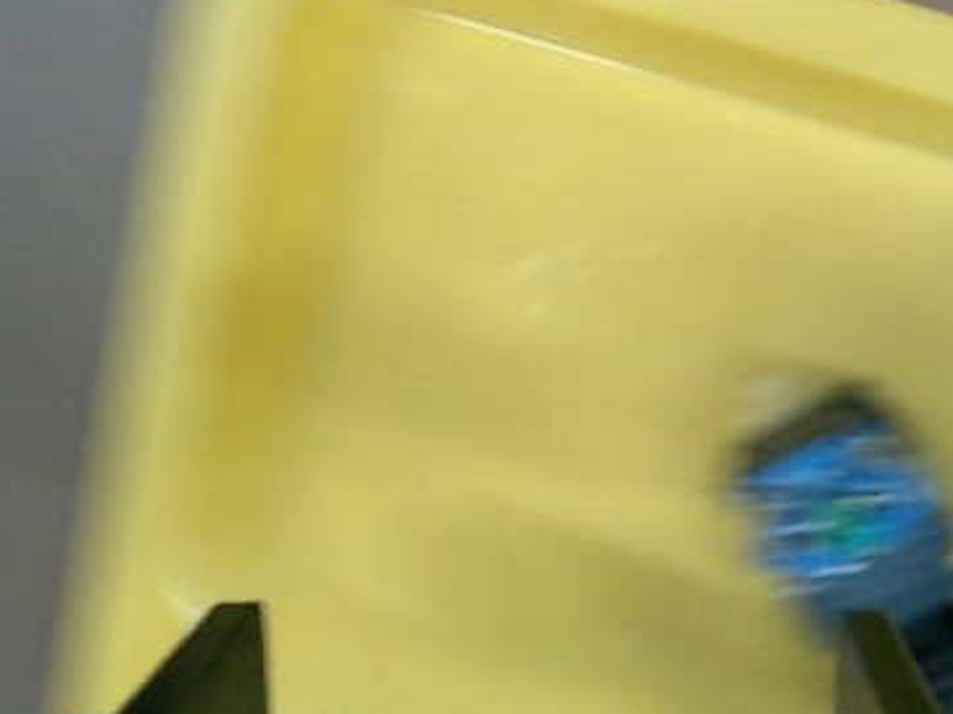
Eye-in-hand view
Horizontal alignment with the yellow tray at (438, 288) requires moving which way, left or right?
left
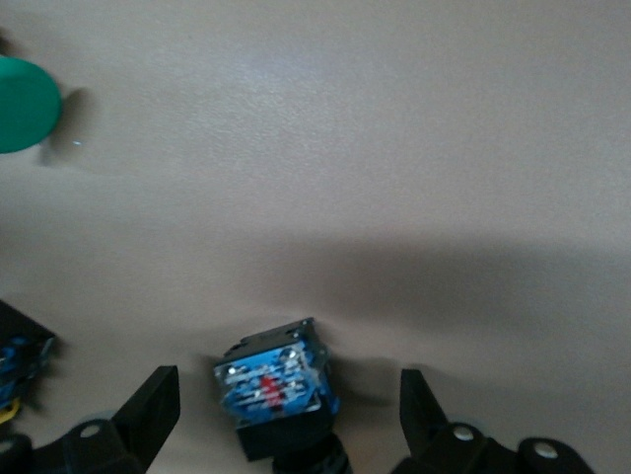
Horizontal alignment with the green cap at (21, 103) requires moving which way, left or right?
left
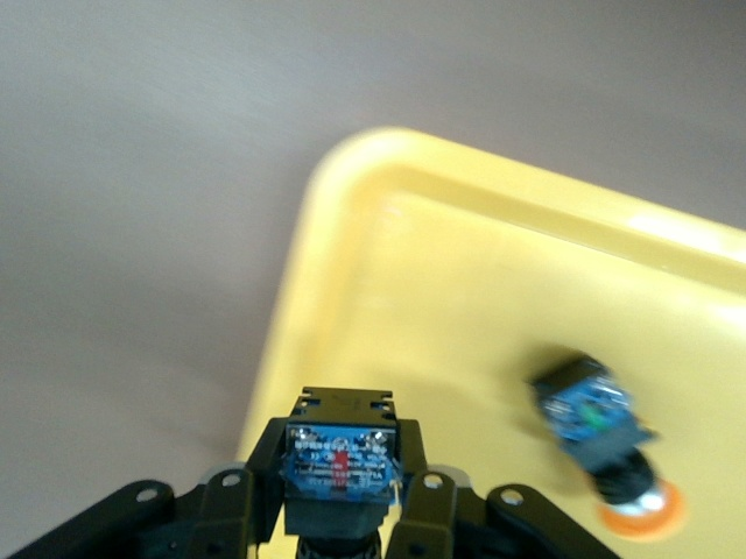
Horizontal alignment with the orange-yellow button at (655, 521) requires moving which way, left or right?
right
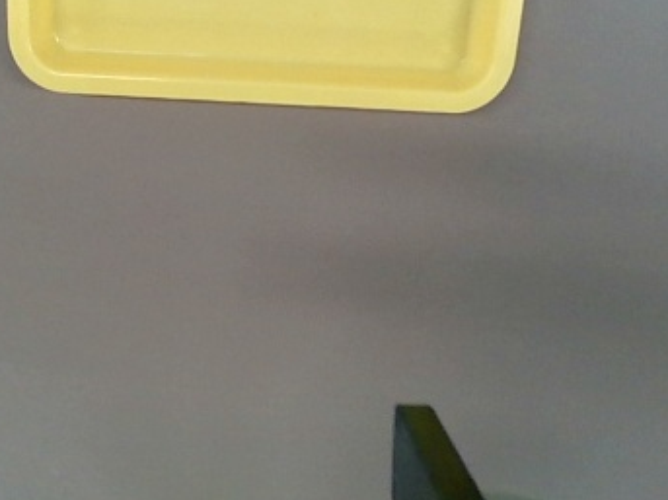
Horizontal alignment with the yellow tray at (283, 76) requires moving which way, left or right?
right
